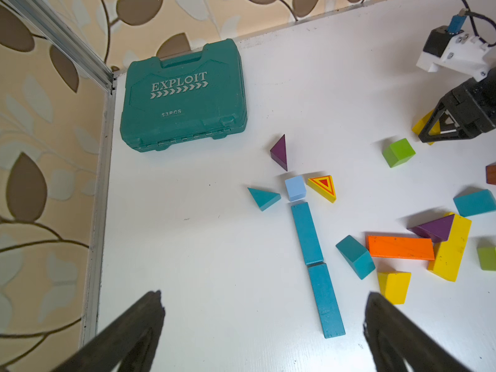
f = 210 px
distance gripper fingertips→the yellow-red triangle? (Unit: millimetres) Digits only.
268

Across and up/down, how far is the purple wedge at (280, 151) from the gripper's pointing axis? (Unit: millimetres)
29 to the right, then 28 down

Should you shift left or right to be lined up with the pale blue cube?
right

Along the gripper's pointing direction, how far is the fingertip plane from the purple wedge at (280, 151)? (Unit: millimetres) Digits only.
290

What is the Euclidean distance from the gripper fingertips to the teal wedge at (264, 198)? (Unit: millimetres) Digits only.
252

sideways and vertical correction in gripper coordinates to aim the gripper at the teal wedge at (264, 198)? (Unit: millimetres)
2 to the right, then 86 down

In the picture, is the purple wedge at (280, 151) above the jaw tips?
yes

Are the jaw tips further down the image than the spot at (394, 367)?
no

